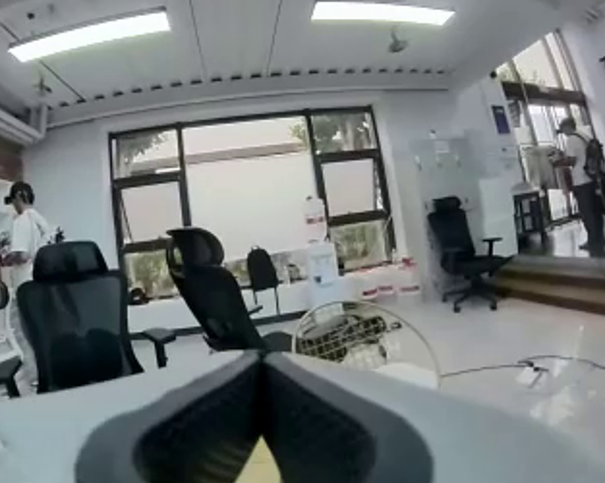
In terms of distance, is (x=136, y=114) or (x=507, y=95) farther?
(x=507, y=95)

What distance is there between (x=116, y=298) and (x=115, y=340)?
211mm

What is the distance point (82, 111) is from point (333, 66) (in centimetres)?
337.3

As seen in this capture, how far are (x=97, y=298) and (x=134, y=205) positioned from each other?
269.6cm

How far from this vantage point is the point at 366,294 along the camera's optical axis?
360.3 cm

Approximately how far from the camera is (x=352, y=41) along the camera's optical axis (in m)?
2.90

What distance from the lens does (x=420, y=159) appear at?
3425mm

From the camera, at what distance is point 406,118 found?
4.02m

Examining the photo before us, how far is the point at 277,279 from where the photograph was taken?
149.35 inches

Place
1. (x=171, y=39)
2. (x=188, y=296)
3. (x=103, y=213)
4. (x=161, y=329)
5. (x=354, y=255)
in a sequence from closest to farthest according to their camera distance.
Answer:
(x=161, y=329), (x=188, y=296), (x=171, y=39), (x=103, y=213), (x=354, y=255)

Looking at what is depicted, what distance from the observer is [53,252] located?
3.639 feet

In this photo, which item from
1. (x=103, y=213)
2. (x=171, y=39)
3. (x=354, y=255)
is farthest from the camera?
(x=354, y=255)

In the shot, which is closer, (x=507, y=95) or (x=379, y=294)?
(x=379, y=294)

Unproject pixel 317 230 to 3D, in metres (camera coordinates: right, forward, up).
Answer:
(0.178, 3.324, 0.119)

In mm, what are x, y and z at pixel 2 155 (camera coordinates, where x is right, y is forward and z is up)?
(-3726, 2420, 1008)

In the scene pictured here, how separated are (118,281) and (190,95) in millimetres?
2806

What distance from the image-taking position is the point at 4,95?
2.07 metres

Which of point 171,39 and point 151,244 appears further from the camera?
point 151,244

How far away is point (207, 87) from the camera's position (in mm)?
3212

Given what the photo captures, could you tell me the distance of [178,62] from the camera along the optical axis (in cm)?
264.4

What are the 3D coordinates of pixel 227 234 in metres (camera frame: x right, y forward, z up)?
(-0.989, 3.760, 0.081)

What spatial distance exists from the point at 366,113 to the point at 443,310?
291.3cm

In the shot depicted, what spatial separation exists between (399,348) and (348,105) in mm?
3283
